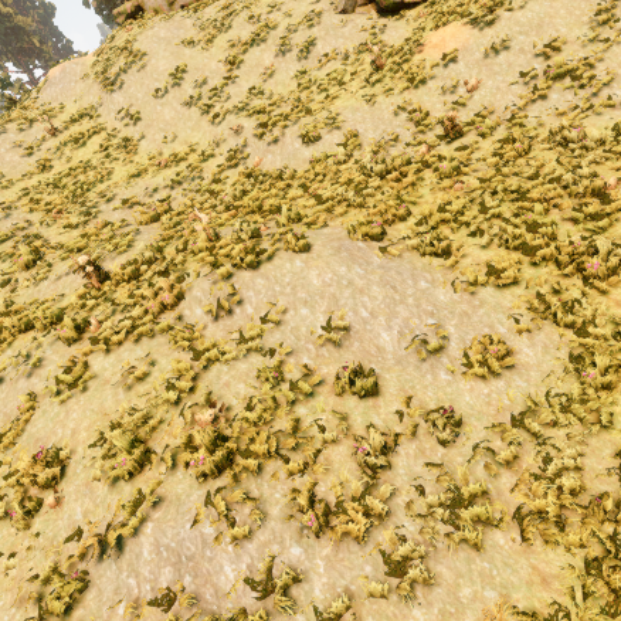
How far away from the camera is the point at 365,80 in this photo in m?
14.6

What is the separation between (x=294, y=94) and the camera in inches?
602

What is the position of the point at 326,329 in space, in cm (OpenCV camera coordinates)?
(26, 33, 757)

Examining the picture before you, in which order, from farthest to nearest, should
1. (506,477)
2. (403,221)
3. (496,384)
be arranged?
1. (403,221)
2. (496,384)
3. (506,477)

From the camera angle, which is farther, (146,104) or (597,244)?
(146,104)

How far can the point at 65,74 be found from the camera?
18.8 metres

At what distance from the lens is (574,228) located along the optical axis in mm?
8640

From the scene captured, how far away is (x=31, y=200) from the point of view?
14656mm

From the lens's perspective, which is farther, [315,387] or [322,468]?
[315,387]

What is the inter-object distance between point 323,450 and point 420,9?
51.5 feet

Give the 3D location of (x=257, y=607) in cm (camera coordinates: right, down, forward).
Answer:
(-61, 336, 503)

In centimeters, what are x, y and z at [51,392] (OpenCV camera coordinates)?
(-446, 141, 761)

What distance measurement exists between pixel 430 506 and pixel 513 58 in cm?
1222

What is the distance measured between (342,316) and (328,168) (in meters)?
5.84

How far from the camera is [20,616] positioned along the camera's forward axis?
5.31 m

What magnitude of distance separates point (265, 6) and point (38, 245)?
1283 cm

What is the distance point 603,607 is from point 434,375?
3.27 meters

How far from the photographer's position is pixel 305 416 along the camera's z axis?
259 inches

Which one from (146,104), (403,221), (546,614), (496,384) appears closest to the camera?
(546,614)

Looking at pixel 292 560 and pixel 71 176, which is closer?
pixel 292 560

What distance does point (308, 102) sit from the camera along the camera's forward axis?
14.8m

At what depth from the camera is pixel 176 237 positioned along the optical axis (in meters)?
11.0

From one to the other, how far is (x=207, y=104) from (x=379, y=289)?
11400 millimetres
